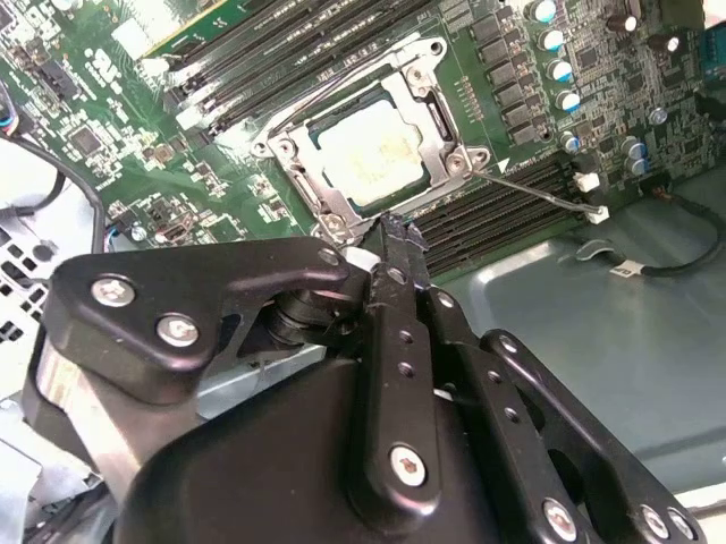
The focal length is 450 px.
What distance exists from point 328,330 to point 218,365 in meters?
0.030

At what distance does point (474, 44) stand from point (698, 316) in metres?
0.146

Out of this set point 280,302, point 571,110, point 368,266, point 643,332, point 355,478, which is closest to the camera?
point 355,478

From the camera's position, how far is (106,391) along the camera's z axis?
0.066 meters

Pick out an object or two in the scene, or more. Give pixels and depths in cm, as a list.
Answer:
- thin lever rod (533,192): 23.0 cm

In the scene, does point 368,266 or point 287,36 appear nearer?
point 368,266

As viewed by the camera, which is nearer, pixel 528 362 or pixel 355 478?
pixel 355 478

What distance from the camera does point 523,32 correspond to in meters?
0.193

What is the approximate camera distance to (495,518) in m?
0.069

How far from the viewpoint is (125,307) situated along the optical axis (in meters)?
0.068

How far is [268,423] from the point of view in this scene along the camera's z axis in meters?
0.066

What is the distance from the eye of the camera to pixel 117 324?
0.064 meters

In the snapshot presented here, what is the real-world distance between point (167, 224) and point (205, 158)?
0.044 metres

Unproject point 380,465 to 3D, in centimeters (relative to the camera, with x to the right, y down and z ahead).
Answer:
(0.3, 2.6, 6.0)

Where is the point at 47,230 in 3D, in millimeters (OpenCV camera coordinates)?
(-185, -23, 263)

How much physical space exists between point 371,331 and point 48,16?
0.680ft

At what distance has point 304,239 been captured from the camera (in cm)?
11.2

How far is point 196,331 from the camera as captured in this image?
0.233ft
